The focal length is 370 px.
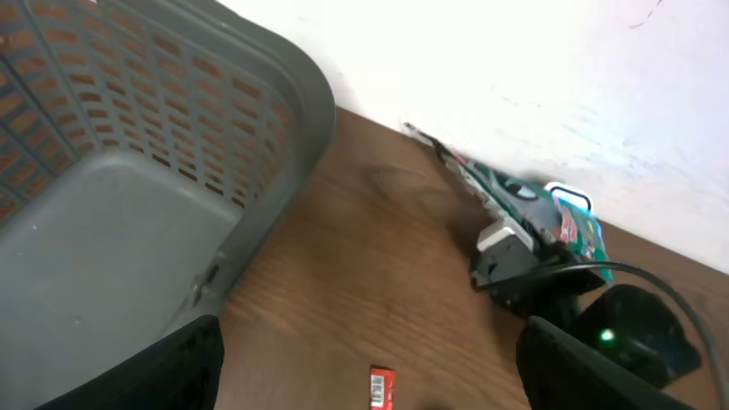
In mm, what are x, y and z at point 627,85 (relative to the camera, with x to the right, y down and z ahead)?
(313, -144, 442)

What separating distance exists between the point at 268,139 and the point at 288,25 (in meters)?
0.257

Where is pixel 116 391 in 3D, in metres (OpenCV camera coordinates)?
(-0.040, 0.030, 0.059)

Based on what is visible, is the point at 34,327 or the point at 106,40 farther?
the point at 34,327

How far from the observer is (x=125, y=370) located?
65 mm

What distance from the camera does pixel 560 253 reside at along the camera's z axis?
36.5 centimetres

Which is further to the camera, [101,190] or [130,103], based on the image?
[101,190]

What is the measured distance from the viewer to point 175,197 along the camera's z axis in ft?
1.566

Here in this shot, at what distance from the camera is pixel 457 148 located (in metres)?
0.617

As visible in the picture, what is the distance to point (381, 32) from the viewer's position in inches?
18.87

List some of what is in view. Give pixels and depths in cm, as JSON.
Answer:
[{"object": "grey perforated plastic basket", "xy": [136, 171], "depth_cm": 47.8}]

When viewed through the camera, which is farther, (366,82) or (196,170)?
(366,82)

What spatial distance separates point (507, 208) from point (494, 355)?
0.688 ft

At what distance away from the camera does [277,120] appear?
31.2cm

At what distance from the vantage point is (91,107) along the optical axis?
413 millimetres

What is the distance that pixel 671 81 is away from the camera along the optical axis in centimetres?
42.1

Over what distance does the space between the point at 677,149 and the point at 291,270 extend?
54.1cm

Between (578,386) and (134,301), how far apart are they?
1.529 feet
